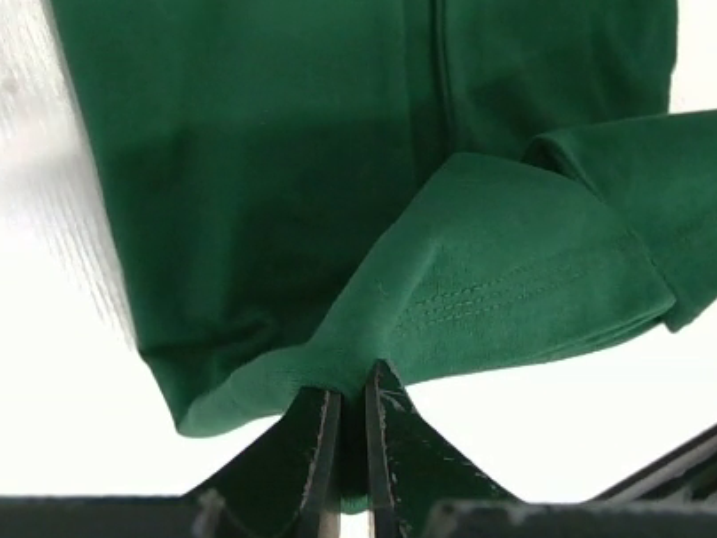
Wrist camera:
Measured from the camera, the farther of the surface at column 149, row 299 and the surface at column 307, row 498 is the surface at column 149, row 299.
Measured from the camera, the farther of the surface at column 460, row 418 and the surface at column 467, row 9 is the surface at column 460, row 418.
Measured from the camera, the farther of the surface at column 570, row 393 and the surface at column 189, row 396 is the surface at column 570, row 393.
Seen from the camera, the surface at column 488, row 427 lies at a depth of 0.355m.
